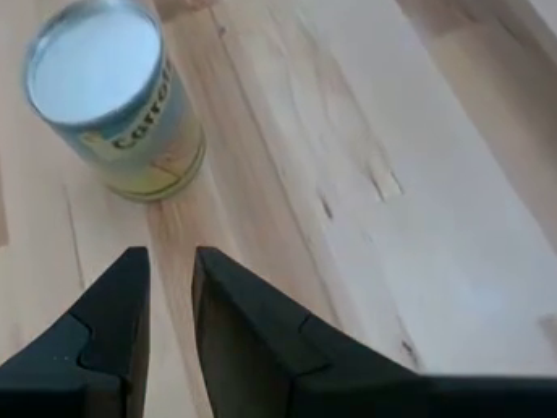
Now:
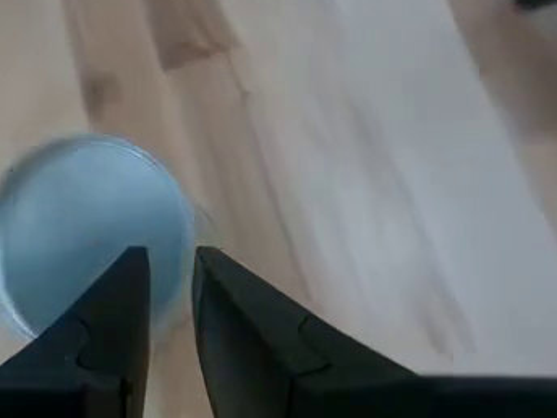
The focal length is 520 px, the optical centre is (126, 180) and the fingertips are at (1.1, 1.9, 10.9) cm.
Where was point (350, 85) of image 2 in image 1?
[300, 16]
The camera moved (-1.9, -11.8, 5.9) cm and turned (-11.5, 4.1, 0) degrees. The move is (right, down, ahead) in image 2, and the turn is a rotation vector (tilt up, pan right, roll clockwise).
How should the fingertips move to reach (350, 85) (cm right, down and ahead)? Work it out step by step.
Match in image 1: (300, 16)
Lens distortion: small
With the camera's turn undone = (300, 16) rotated by (11.5, -4.1, 0) degrees = (273, -103)
Parallax in y = -103 - 85 = -188 px
Pixels from centre = -103 - 180 = -283 px
Depth = (focal length · move down - pixels from centre · move ahead) / parallax = (520 · (-11.8) - (-283) · 5.9) / (-188) = (-6136 - (-1669.7)) / (-188) = -4466.3 / (-188) = 23.8 cm
Right of the camera = (x - centre x) · depth / focal length = (350 - 126) · 23.8 / 520 = 10.3 cm
Down from the camera = (y - centre y) · depth / focal length = (85 - 180) · 23.8 / 520 = -4.3 cm
Offset = (right, down, depth) - fingertips = (10.3, -4.3, 23.8) - (1.1, 1.9, 10.9) = (9.2, -6.2, 12.9) cm
Would closing now pinch that exact spot? no
